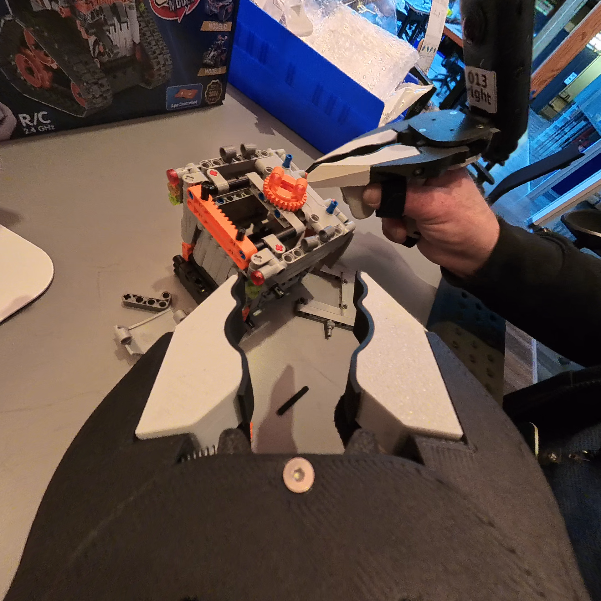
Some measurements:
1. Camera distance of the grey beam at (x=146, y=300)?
~19.1 centimeters
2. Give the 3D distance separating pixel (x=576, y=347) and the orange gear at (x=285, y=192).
~36.2 centimeters
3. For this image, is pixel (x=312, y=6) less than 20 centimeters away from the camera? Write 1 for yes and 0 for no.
0
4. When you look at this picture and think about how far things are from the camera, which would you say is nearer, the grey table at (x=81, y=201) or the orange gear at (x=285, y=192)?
The orange gear
